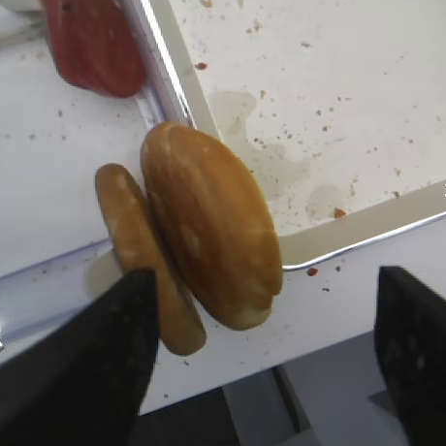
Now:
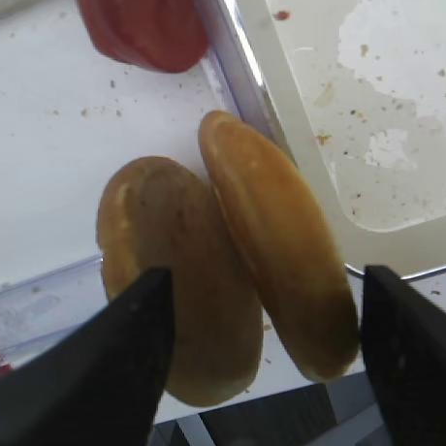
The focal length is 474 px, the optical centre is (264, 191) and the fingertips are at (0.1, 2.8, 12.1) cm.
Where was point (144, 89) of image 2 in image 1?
[88, 118]
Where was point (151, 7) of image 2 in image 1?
[106, 46]
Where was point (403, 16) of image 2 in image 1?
[289, 72]
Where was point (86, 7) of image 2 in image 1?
[55, 42]
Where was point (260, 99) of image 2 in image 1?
[185, 122]
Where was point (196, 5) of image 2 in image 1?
[138, 50]
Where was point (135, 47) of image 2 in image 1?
[93, 72]
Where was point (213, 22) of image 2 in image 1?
[149, 68]
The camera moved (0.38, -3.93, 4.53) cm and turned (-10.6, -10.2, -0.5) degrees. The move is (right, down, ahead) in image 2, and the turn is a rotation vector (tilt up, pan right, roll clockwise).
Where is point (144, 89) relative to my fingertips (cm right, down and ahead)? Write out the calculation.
Match in image 1: (88, 118)
Lens distortion: small
Corrected for the turn = (88, 118) rotated by (10.6, 10.2, 0.5) degrees = (174, 29)
Disparity in y = 29 - 89 = -60 px
Pixels from centre = 29 - 191 = -162 px
Depth = (focal length · move down - pixels from centre · move ahead) / disparity = (474 · (-3.93) - (-162) · 4.53) / (-60) = (-1862.82 - (-733.86)) / (-60) = -1128.96 / (-60) = 18.8 cm
Right of the camera = (x - centre x) · depth / focal length = (144 - 264) · 18.8 / 474 = -4.8 cm
Down from the camera = (y - centre y) · depth / focal length = (89 - 191) · 18.8 / 474 = -4.0 cm
Offset = (right, down, depth) - fingertips = (-4.8, -4.0, 18.8) - (0.1, 2.8, 12.1) = (-4.9, -6.8, 6.7) cm
Between the fingers? no
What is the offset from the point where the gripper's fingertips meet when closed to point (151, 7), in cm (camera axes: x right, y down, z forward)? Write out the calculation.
Match in image 1: (106, 46)
Lens distortion: small
Corrected for the turn = (106, 46) rotated by (10.6, 10.2, 0.5) degrees = (189, -49)
Disparity in y = -49 - 7 = -56 px
Pixels from centre = -49 - 191 = -240 px
Depth = (focal length · move down - pixels from centre · move ahead) / disparity = (474 · (-3.93) - (-240) · 4.53) / (-56) = (-1862.82 - (-1087.2)) / (-56) = -775.62 / (-56) = 13.9 cm
Right of the camera = (x - centre x) · depth / focal length = (151 - 264) · 13.9 / 474 = -3.3 cm
Down from the camera = (y - centre y) · depth / focal length = (7 - 191) · 13.9 / 474 = -5.4 cm
Offset = (right, down, depth) - fingertips = (-3.3, -5.4, 13.9) - (0.1, 2.8, 12.1) = (-3.4, -8.2, 1.8) cm
Between the fingers? no
